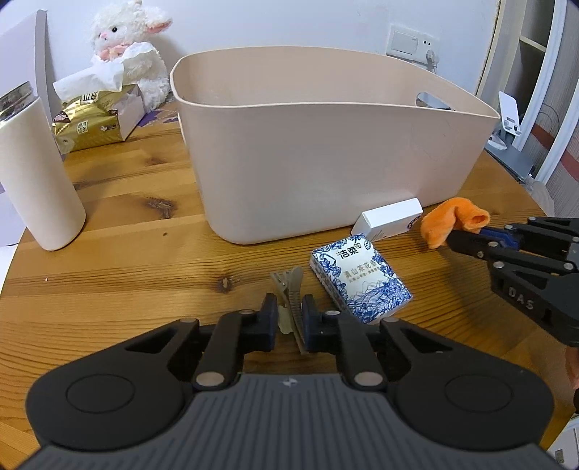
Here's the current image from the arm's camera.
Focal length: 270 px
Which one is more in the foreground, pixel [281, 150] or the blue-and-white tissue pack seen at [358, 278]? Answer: Pixel [281, 150]
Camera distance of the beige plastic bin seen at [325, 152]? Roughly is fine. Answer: 0.14 m
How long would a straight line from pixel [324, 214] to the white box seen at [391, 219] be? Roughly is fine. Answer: 0.05 m
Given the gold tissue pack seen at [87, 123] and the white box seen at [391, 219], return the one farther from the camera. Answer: The gold tissue pack
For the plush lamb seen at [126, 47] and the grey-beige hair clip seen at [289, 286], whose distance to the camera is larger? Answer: The plush lamb
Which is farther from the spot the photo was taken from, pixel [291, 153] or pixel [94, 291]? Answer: Pixel [94, 291]
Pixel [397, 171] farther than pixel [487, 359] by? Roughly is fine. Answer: 0.12 m
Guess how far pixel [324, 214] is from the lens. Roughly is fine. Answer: 0.19 m
